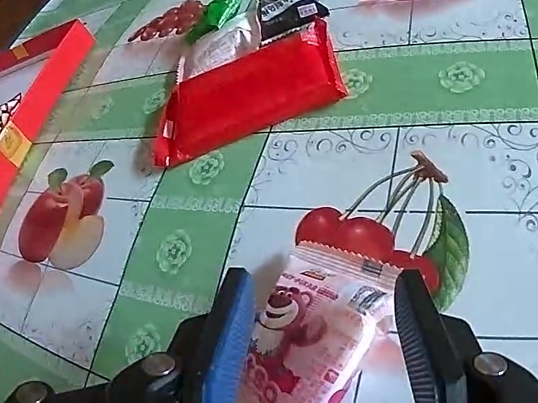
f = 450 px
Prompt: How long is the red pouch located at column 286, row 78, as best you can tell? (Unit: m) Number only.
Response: 0.109

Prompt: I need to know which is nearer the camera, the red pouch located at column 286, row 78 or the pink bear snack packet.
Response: pink bear snack packet

